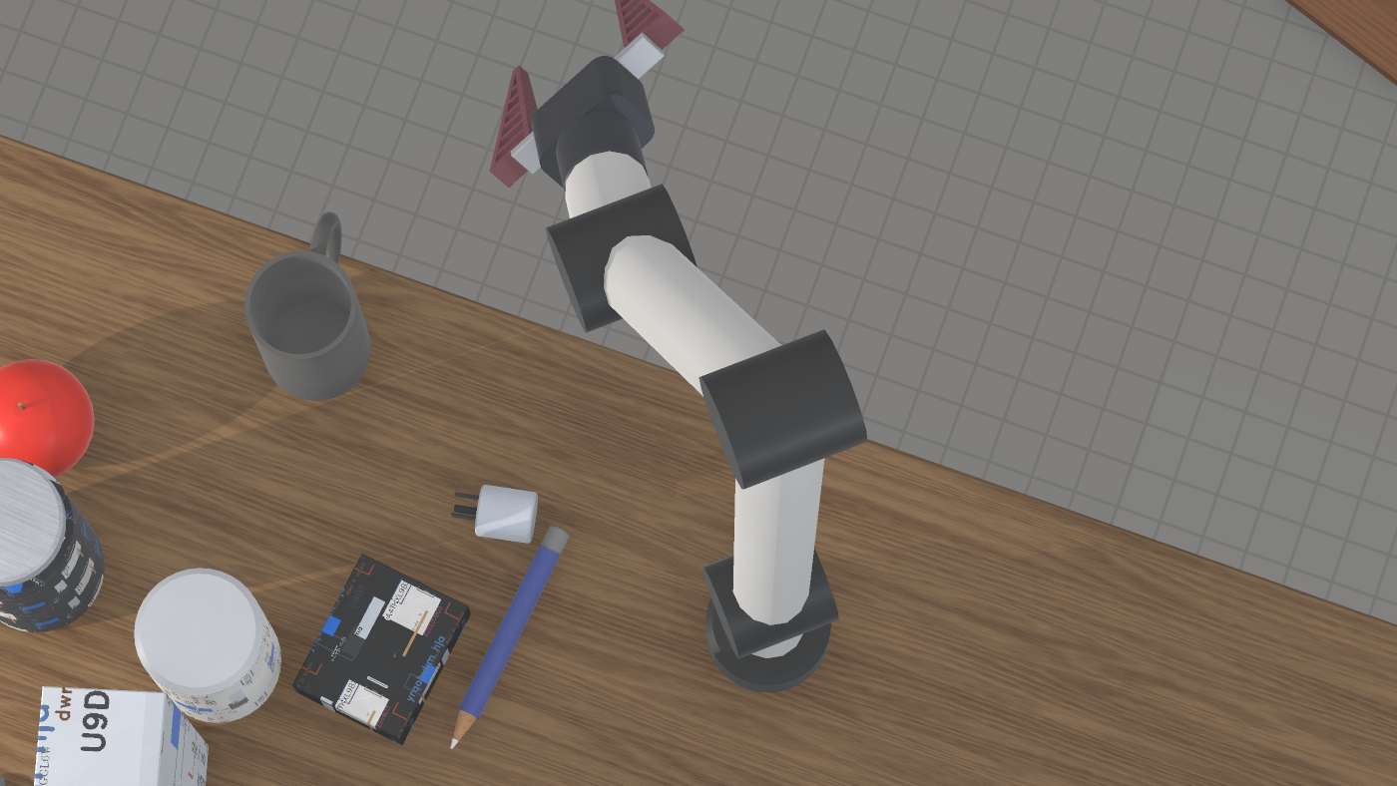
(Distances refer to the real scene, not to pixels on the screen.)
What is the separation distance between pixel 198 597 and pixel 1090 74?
1253 mm

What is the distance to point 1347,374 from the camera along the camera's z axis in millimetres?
3390

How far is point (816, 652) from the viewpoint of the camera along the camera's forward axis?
2.487 meters

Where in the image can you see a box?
(381, 649)

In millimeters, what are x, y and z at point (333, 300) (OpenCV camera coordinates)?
(-221, -56, 2562)

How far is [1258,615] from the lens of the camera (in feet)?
8.285

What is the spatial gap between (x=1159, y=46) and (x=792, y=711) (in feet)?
3.609

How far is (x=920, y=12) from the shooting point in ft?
11.356

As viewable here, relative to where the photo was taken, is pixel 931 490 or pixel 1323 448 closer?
pixel 931 490

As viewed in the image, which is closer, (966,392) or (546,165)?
(546,165)

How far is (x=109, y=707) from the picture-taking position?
7.584 ft

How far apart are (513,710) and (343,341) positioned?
0.803 ft

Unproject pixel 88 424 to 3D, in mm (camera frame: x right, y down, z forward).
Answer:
(-362, 19, 2511)

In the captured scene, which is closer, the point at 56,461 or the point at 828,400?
the point at 828,400

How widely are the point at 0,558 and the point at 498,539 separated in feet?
1.031

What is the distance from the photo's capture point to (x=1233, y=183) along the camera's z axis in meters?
3.427

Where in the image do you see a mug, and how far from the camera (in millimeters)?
(309,318), 2565 millimeters

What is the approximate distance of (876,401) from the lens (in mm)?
3387

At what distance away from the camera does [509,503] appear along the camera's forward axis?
98.85 inches
